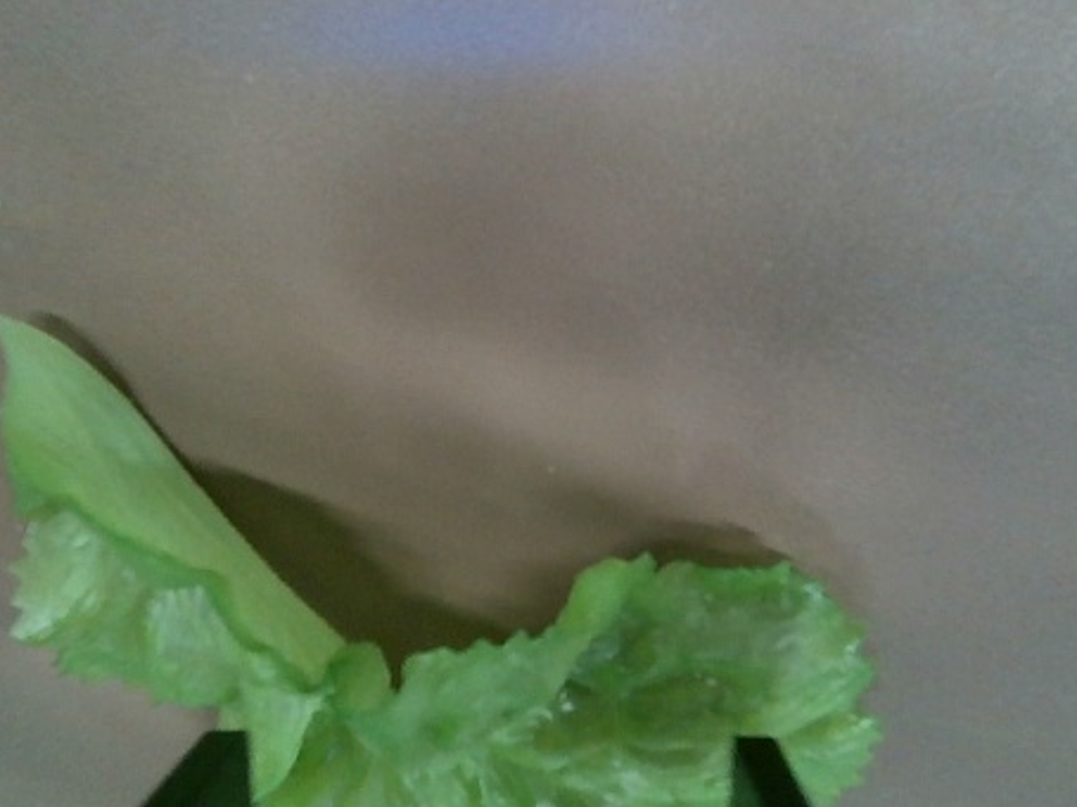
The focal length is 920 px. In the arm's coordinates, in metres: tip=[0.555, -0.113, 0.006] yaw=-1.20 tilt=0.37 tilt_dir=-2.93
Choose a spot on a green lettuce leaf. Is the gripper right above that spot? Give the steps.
Green lettuce leaf: at (492, 805)
Where the gripper would land: (499, 759)
Offset right in the image ~ -0.002 m
Offset up in the image ~ -0.011 m
Image right, in the arm's axes = (cos(yaw), sin(yaw)) = (cos(-1.20), sin(-1.20)) = (0.362, -0.932)
Image up, in the arm's axes = (-sin(yaw), cos(yaw)) = (0.932, 0.362)
Move = offset right * image right + offset up * image up = -0.002 * (0.362, -0.932) + (-0.011) * (0.932, 0.362) = (-0.011, -0.002) m
Target = tip + move = (0.555, -0.113) + (-0.011, -0.002) = (0.544, -0.115) m
Distance to move = sqrt((-0.011)**2 + (-0.002)**2) = 0.011 m
Lined up (within 0.02 m)? 0.011 < 0.02, so yes
